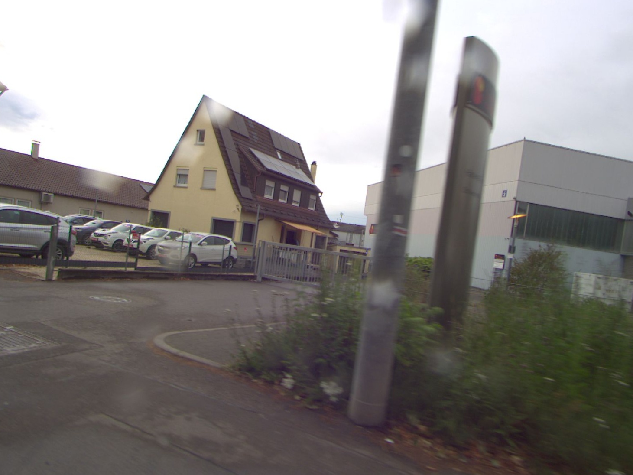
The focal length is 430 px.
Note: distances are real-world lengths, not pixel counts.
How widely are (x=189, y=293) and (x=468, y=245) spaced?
7.91 meters

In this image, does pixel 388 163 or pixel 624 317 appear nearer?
pixel 388 163

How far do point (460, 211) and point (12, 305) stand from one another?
22.2 ft

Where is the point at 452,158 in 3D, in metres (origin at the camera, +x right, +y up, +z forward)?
(1.54, 0.86, 4.95)

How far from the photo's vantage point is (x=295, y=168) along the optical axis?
35030mm

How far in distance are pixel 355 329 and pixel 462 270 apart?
1460mm

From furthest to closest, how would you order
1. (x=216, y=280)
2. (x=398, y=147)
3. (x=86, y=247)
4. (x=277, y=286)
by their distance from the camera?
(x=86, y=247) → (x=277, y=286) → (x=216, y=280) → (x=398, y=147)

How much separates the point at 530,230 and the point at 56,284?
117 ft

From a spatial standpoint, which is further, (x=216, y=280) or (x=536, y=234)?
(x=536, y=234)

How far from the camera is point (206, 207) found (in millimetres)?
28044

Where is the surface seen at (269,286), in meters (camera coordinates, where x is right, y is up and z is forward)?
(-1.74, -1.77, 15.80)

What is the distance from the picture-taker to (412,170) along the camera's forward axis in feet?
11.5

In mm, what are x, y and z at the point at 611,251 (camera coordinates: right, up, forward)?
(25582, -1156, 37884)

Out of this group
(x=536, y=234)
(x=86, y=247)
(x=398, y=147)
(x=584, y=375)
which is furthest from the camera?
(x=536, y=234)

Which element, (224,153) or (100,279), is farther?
(224,153)

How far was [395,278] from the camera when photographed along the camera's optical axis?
353 centimetres

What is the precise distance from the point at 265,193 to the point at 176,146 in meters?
6.85

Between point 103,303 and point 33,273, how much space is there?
505 centimetres

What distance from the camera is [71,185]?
37.4 m

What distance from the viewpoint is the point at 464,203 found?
16.7ft

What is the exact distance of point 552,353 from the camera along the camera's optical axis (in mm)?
3893

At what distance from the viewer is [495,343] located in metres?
4.38

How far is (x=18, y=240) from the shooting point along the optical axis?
12.6 m
